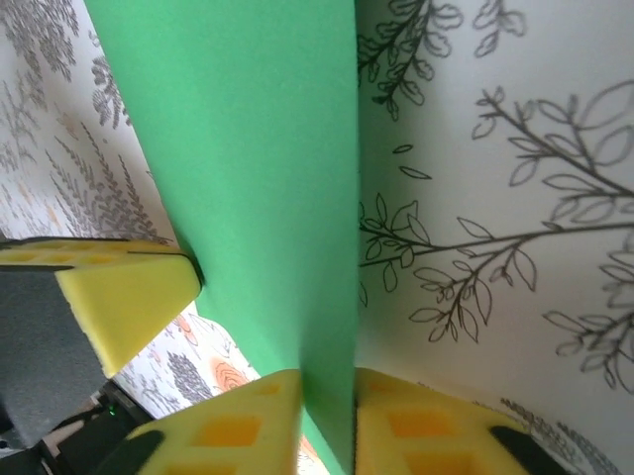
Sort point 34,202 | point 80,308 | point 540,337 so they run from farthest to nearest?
point 34,202 > point 80,308 > point 540,337

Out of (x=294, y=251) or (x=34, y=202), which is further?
(x=34, y=202)

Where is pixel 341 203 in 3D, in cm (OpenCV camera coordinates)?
(0.4, -0.6, 6.8)

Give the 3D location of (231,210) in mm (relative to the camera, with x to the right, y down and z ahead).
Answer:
(-22, -7, 97)

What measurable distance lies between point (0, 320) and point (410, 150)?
0.12 metres

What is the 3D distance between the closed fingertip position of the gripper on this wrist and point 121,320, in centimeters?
6.6

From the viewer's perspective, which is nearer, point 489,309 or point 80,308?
point 489,309

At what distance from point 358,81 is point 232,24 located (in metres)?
0.03

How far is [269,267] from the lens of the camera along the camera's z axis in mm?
95

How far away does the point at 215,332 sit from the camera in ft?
0.51

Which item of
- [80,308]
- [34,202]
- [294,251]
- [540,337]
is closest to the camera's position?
[540,337]

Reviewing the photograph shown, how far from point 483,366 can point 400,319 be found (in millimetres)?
18

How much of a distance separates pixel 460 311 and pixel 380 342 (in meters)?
0.03

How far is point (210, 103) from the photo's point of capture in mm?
84

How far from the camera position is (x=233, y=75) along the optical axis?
0.246 ft

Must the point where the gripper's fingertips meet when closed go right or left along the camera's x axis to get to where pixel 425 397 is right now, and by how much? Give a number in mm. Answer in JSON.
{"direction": "right", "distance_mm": 19}

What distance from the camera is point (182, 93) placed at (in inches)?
3.56

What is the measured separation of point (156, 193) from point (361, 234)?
0.289 feet

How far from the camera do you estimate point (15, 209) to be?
35.2cm

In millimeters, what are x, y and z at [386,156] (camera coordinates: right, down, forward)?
(12, -14, 67)

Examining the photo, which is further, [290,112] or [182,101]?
[182,101]

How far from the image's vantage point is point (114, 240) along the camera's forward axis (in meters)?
0.15

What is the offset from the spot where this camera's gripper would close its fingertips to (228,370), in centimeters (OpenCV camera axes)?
(-4.0, 2.1, 7.1)

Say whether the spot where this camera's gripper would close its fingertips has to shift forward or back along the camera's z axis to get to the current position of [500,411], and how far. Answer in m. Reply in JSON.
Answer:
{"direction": "back", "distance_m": 0.018}

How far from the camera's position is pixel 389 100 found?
0.06 meters

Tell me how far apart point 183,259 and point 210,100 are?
6.5 cm

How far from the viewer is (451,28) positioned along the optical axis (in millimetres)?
52
